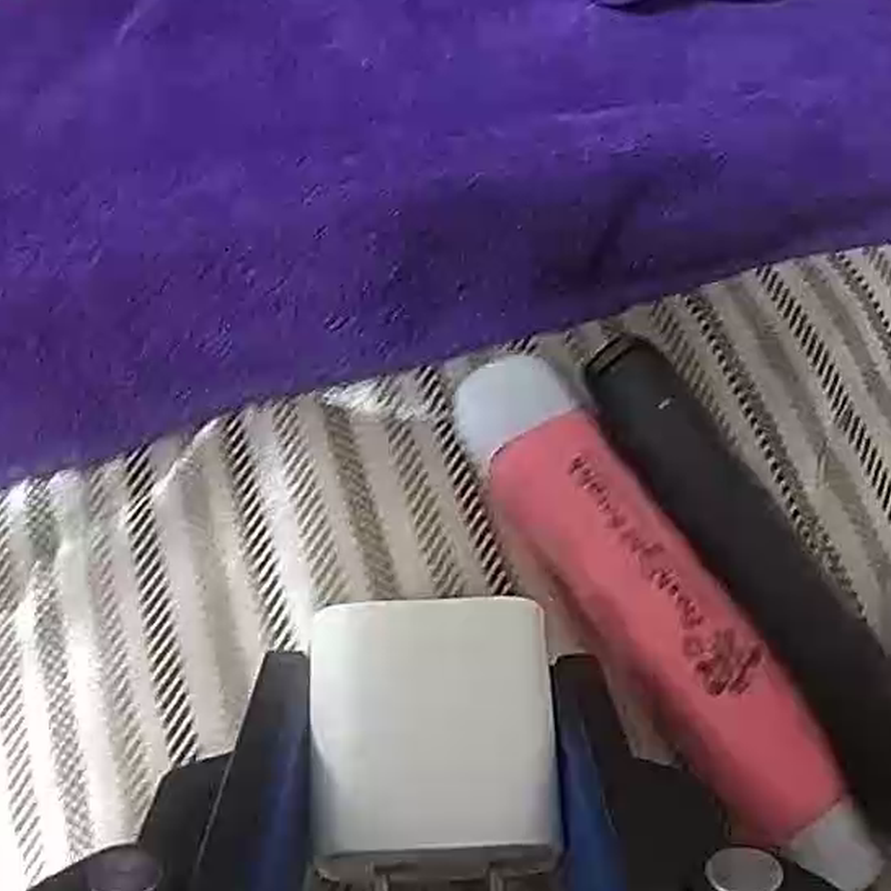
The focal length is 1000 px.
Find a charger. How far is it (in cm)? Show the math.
Location: (431, 731)
Opposite edges: (313, 758), (556, 747)
Size in pixels = sqrt((556 - 313)**2 + (758 - 747)**2) = 243 px
Real size ~ 2.5 cm
Distance = focal length * real size / size in pixels = 1000 * 2.5 / 243 = 10.3 cm
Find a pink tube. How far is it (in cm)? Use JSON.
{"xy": [656, 601], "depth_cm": 12.3}
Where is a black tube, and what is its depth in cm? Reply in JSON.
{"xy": [771, 585], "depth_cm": 12.0}
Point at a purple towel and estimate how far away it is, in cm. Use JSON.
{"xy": [281, 144], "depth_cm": 17.9}
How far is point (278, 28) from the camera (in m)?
0.200
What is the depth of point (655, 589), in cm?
12.3
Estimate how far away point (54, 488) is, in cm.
14.4
